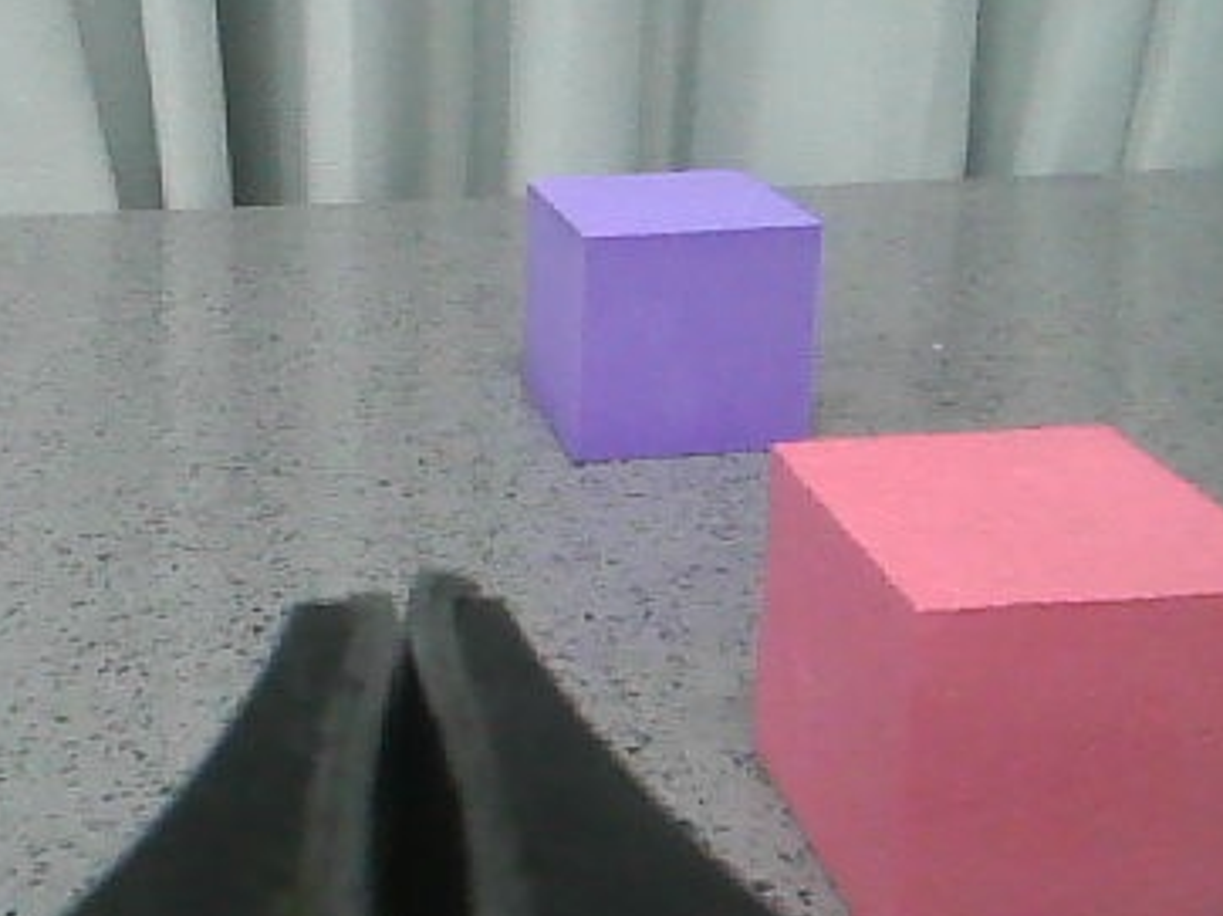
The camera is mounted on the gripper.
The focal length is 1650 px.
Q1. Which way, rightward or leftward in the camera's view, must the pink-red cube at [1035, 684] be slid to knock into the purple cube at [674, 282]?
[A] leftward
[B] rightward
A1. A

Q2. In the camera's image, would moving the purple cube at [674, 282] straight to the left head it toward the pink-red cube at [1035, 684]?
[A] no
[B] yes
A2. A

